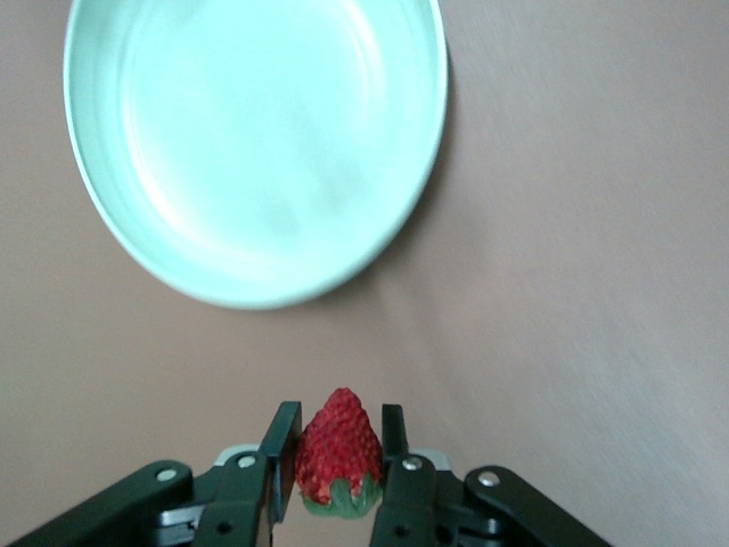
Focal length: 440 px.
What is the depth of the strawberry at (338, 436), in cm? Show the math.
Actual span ≈ 4.0 cm
Opposite edges: (338, 389), (338, 516)
Span in the image = 516 - 389 = 127 px
Distance = focal length × actual span / span in the image = 440 × 4.0 / 127 = 13.9 cm
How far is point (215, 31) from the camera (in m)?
0.224
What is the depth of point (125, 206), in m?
0.239
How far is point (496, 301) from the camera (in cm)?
20.9
